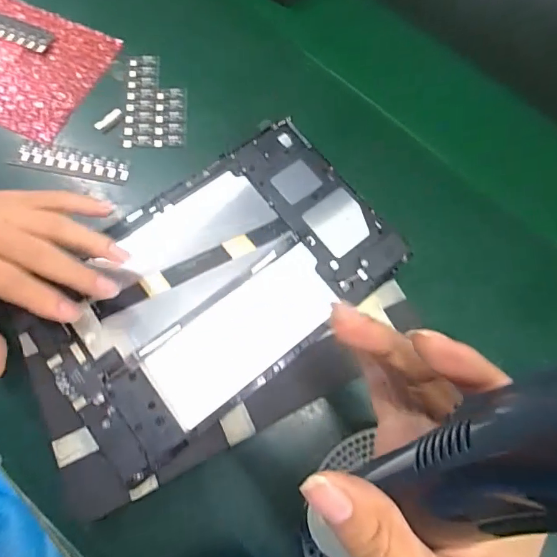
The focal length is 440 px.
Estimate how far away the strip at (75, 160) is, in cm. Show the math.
Edge pixels: (17, 151), (129, 174)
Actual size ≈ 9.2 cm
Apparent size = √((129 - 17)² + (174 - 151)²) = 114 px
Distance from the camera = focal length × actual size / apparent size = 440 × 9.2 / 114 = 35.5 cm
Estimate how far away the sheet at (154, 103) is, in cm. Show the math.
Edge pixels: (154, 56), (154, 148)
Actual size ≈ 7.8 cm
Apparent size = 148 - 56 = 92 px
Distance from the camera = focal length × actual size / apparent size = 440 × 7.8 / 92 = 37.3 cm
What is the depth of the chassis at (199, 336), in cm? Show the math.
Edge pixels: (57, 466), (369, 208)
Actual size ≈ 28.2 cm
Apparent size = √((369 - 57)² + (466 - 208)²) = 405 px
Distance from the camera = focal length × actual size / apparent size = 440 × 28.2 / 405 = 30.6 cm
